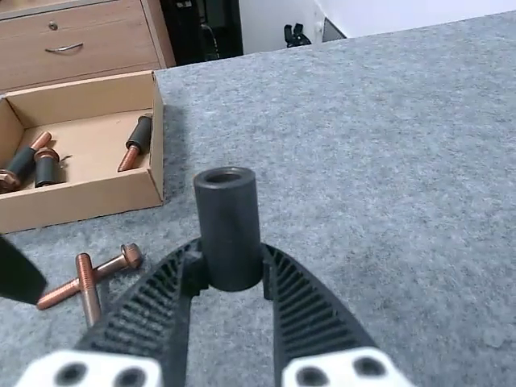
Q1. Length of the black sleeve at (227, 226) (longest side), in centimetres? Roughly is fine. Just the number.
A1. 4

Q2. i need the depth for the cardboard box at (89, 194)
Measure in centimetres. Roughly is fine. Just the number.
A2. 27

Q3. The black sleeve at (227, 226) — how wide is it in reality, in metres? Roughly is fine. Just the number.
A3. 0.02

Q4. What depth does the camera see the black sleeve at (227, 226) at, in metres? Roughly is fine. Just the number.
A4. 0.12

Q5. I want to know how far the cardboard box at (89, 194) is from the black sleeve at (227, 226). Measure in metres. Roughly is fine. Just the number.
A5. 0.19

